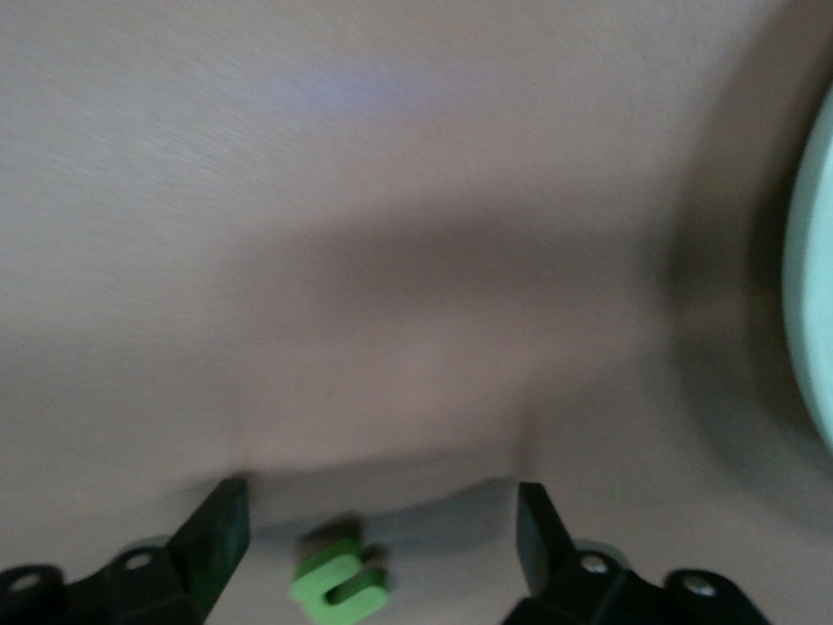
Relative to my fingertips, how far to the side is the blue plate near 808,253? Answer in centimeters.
right: 9.9

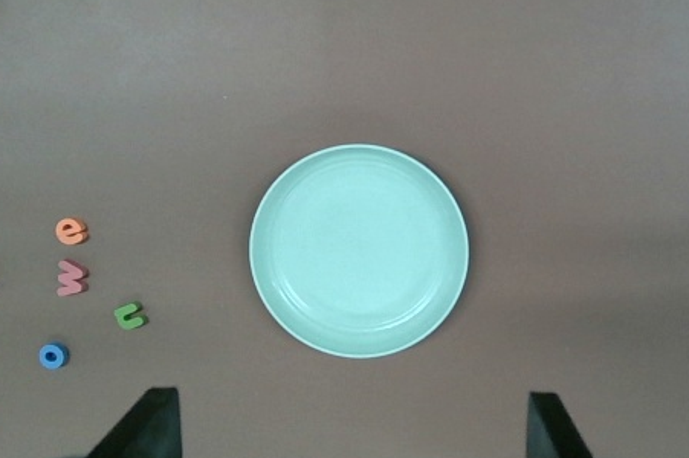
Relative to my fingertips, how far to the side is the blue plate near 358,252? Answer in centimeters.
left: 2.3

